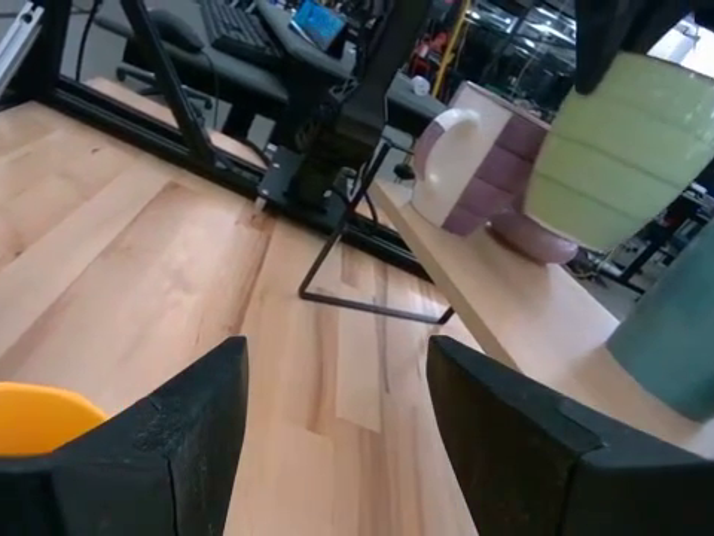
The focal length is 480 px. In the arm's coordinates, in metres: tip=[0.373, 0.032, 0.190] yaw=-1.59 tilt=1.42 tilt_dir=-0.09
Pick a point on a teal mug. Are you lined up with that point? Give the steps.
Teal mug: pixel (711, 322)
Spot straight below the gripper: below the picture
Error right in the picture ≈ 0.266 m
Error up in the picture ≈ 0.156 m
Picture right, in the arm's axes = (cos(yaw), sin(yaw)) = (cos(-1.59), sin(-1.59)) = (-0.019, -1.000)
Picture up, in the arm's axes = (-sin(yaw), cos(yaw)) = (1.000, -0.019)
Move = error right × picture right + error up × picture up = 0.266 × (-0.019, -1.000) + 0.156 × (1.000, -0.019) = (0.151, -0.269) m
New position = tip + move = (0.373, 0.032) + (0.151, -0.269) = (0.524, -0.237) m
Length of the move = √(0.151² + (-0.269)²) = 0.308 m
Lined up (within 0.02 m)? 0.308 ≥ 0.02, so no
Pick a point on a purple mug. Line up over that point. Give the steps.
Purple mug: pixel (479, 164)
Spot straight below the gripper: below the picture
Error right in the picture ≈ 0.125 m
Error up in the picture ≈ 0.258 m
Picture right, in the arm's axes = (cos(yaw), sin(yaw)) = (cos(-1.59), sin(-1.59)) = (-0.019, -1.000)
Picture up, in the arm's axes = (-sin(yaw), cos(yaw)) = (1.000, -0.019)
Move = error right × picture right + error up × picture up = 0.125 × (-0.019, -1.000) + 0.258 × (1.000, -0.019) = (0.256, -0.130) m
New position = tip + move = (0.373, 0.032) + (0.256, -0.130) = (0.629, -0.098) m
Length of the move = √(0.256² + (-0.130)²) = 0.287 m
Already lined up (within 0.02 m)? 0.287 ≥ 0.02, so no
